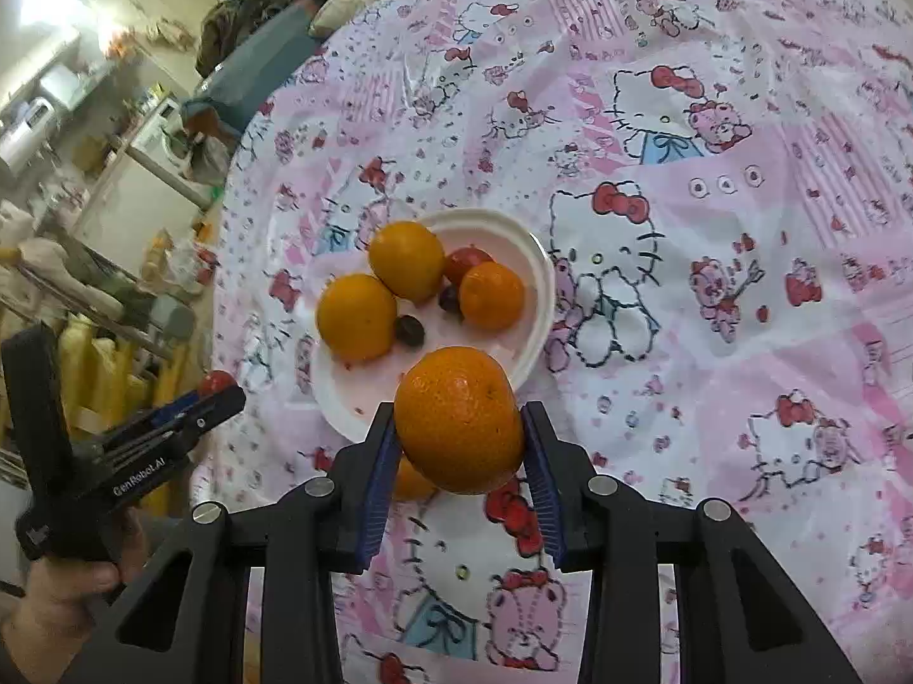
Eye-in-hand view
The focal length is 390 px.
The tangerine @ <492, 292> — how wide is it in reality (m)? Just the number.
0.042

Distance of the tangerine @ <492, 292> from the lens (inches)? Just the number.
9.6

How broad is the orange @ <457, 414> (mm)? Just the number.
33

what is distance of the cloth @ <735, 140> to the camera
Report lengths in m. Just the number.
0.213

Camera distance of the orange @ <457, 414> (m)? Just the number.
0.097

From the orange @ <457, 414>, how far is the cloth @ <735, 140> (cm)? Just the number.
28.0

